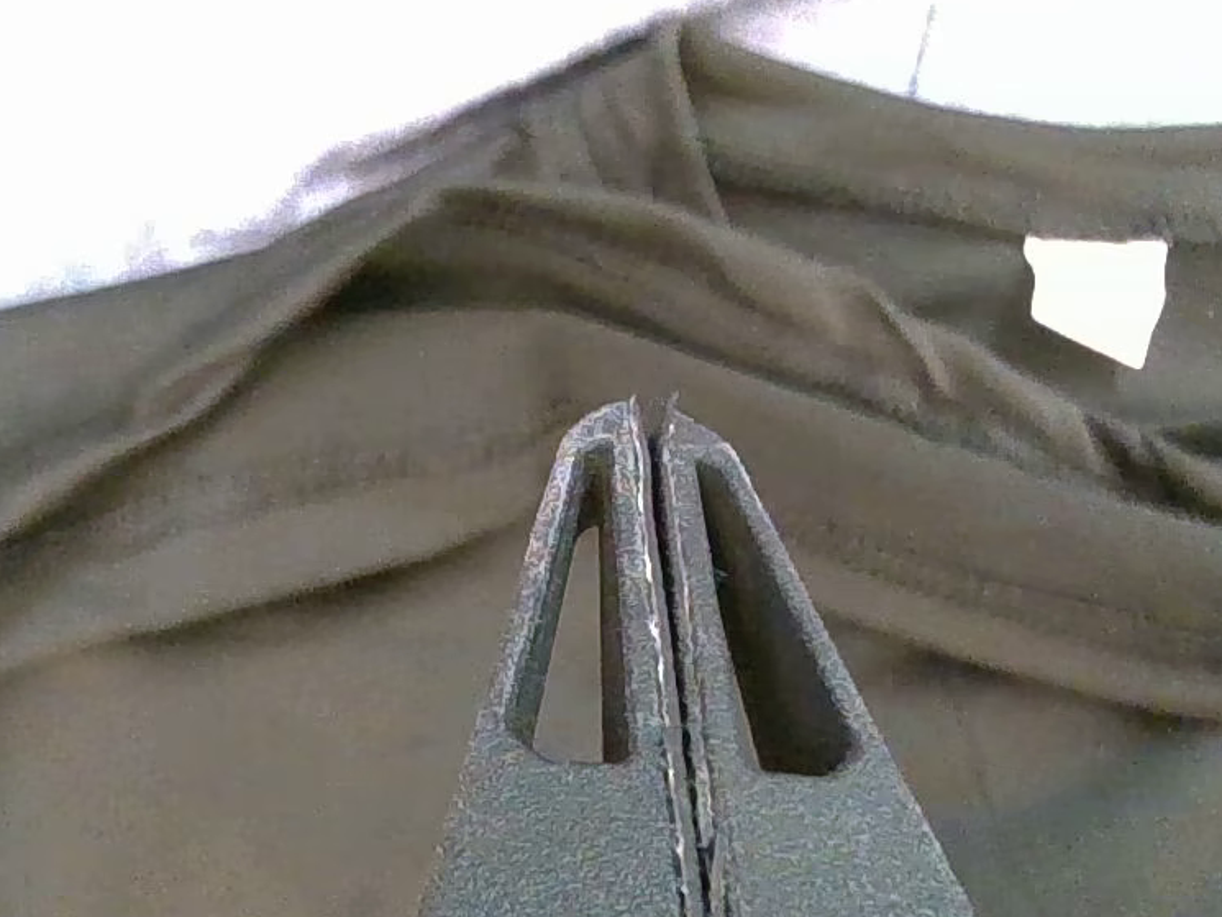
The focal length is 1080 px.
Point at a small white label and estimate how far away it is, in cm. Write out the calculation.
Position in the image: (1099, 292)
Edge pixels: (1032, 300), (1163, 305)
Apparent span = sqrt((1163 - 1032)^2 + (305 - 300)^2) = 131 px
Actual span: about 2.5 cm
Distance from the camera = focal length * actual span / apparent span = 1080 * 2.5 / 131 = 20.6 cm
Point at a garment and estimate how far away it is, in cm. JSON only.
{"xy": [115, 525], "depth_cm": 18.5}
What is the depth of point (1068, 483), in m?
0.194
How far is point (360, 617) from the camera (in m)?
0.198
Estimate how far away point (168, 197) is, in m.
0.215
